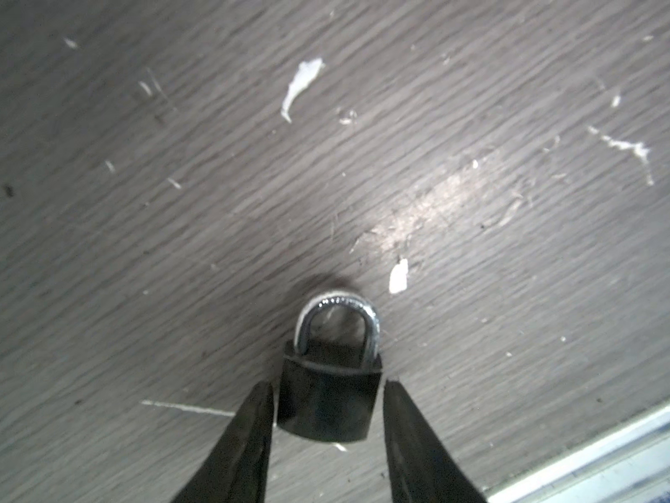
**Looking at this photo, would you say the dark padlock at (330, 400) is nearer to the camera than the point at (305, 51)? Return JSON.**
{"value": false}

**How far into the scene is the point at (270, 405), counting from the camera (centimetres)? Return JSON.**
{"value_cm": 9.4}

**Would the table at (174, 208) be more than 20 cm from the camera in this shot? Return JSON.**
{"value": false}

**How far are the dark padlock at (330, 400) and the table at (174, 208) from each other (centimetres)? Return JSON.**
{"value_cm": 7.1}

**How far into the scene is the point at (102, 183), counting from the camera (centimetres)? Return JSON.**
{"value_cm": 7.2}

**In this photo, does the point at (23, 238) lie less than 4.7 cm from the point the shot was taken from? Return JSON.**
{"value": false}

